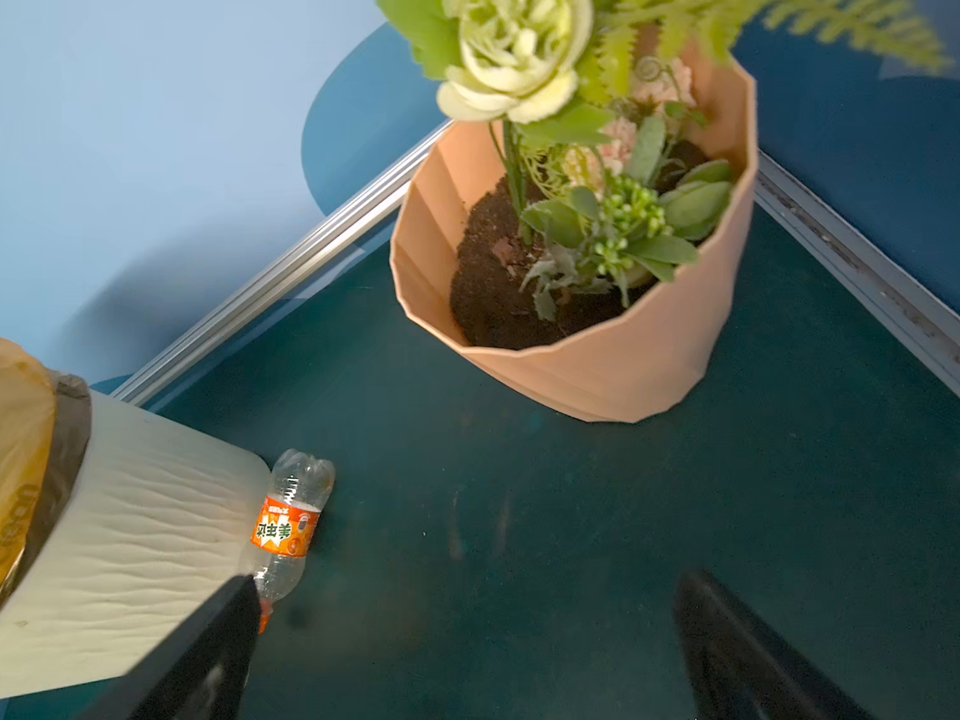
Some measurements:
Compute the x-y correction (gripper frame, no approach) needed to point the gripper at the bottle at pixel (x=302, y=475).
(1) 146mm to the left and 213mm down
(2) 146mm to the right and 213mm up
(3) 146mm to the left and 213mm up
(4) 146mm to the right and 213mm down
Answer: (1)
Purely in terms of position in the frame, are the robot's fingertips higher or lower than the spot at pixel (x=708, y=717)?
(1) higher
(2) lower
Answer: (1)
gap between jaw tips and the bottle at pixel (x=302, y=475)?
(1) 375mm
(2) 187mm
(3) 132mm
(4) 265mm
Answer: (1)
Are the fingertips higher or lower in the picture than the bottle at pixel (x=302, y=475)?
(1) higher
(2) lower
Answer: (2)
